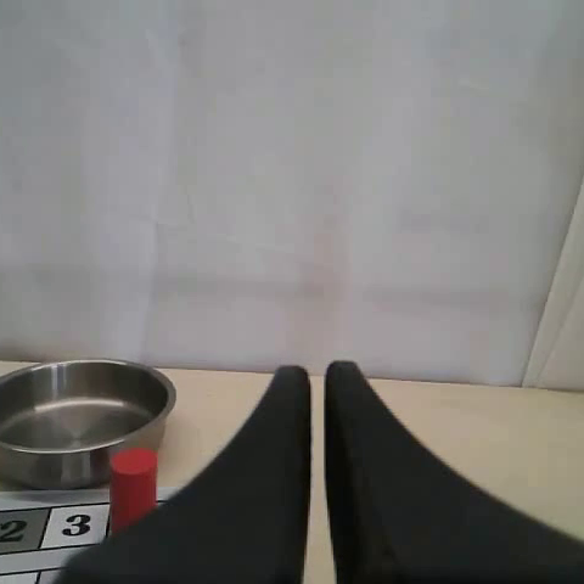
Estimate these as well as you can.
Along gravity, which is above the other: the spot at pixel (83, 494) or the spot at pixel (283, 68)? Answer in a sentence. The spot at pixel (283, 68) is higher.
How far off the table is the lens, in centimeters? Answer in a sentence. The camera is at 32.3 centimetres.
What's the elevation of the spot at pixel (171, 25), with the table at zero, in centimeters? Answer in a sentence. It's 38.3 centimetres up.
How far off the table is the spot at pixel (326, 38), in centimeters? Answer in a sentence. It's 38.4 centimetres up.
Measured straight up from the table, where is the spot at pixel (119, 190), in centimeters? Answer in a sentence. It's 21.3 centimetres up.
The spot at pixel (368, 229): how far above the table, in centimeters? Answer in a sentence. It's 18.8 centimetres up.
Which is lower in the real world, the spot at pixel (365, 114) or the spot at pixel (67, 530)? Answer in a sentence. It's the spot at pixel (67, 530).
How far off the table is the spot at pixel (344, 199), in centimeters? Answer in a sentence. It's 22.1 centimetres up.
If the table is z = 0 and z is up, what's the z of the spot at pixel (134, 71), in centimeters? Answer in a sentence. Its height is 33.7 centimetres.
